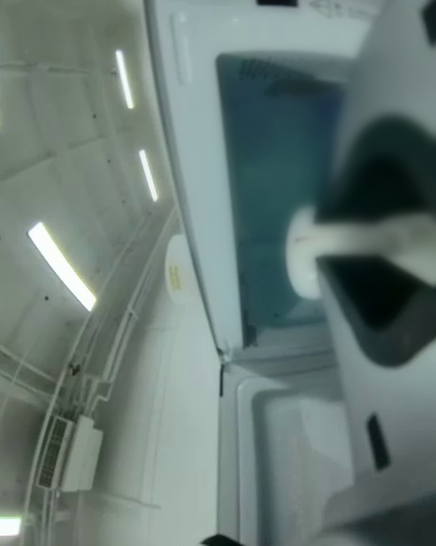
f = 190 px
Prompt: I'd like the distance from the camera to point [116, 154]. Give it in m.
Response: It's 3.71 m away.

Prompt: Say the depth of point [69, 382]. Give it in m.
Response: Depth: 2.30 m.

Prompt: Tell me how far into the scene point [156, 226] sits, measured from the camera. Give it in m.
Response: 5.19 m, roughly.

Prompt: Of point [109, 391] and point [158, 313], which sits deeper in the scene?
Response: Point [158, 313].

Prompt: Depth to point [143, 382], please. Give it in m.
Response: 2.76 m.

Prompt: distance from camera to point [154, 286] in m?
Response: Depth: 4.03 m.

